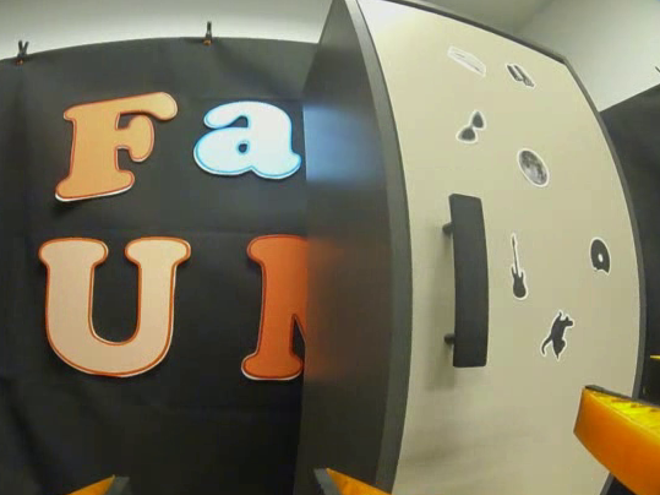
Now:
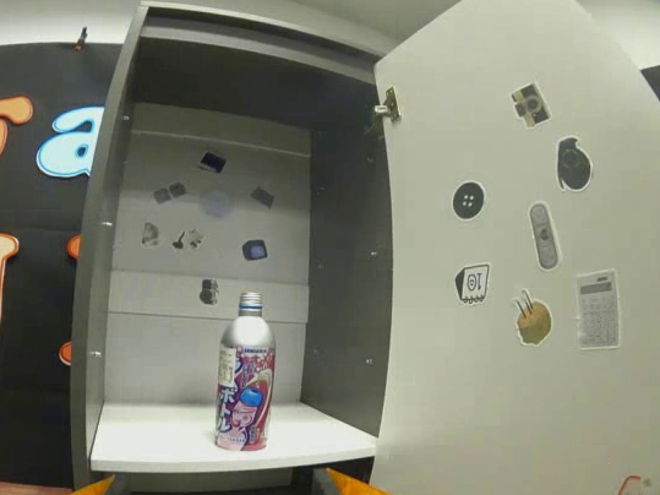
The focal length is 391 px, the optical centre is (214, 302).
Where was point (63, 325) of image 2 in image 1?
[244, 337]
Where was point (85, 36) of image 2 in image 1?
[210, 30]
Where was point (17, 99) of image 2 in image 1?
[157, 95]
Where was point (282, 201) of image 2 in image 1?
hidden
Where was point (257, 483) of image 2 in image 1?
hidden
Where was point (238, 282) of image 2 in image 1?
hidden
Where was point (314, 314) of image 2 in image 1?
hidden
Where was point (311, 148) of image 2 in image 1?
hidden
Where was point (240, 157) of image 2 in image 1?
hidden
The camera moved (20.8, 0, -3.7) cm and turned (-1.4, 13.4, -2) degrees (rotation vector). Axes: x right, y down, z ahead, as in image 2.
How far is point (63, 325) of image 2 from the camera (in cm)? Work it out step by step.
Match in image 1: (244, 337)
Lens distortion: too large to triangulate
Estimated depth ~ 79.6 cm
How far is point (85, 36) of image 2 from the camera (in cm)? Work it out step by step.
Match in image 1: (210, 30)
Lens distortion: too large to triangulate
Estimated depth ~ 85.2 cm
